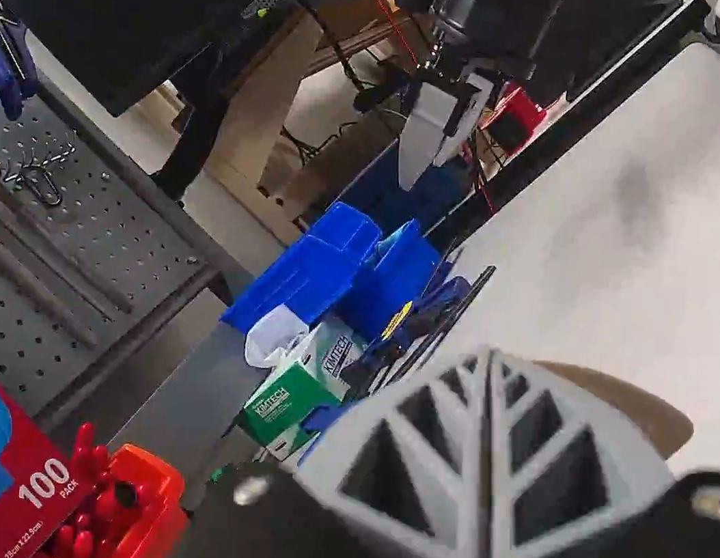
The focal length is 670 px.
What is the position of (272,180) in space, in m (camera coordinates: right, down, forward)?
(-0.166, -0.177, 1.261)

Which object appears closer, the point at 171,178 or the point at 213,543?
the point at 213,543

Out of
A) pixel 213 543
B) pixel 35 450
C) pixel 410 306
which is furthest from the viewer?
pixel 410 306

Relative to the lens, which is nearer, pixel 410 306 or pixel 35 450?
pixel 35 450

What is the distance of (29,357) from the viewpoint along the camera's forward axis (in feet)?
2.20

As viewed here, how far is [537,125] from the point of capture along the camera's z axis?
1.04 metres

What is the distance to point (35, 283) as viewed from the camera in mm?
696

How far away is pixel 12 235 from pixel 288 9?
1.727 ft

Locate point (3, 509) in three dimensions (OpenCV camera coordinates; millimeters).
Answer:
(-203, 132, 393)

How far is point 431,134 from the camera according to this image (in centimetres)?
41.5

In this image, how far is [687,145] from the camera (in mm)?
490

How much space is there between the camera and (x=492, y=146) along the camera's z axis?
3.452 feet

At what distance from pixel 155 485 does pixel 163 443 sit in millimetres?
211

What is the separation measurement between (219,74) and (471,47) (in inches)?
20.16

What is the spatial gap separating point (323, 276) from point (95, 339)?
0.802 ft

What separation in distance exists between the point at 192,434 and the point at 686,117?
1.862 ft

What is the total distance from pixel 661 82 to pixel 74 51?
24.88 inches

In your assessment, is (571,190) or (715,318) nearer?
(715,318)

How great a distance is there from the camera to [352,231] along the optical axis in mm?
838

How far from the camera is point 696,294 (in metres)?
0.33

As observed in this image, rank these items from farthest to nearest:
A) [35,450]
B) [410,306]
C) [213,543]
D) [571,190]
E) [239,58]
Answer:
[239,58] > [410,306] > [571,190] > [35,450] > [213,543]

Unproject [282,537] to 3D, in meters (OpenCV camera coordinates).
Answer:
(-0.009, 0.030, 0.082)

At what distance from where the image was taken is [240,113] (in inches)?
44.23
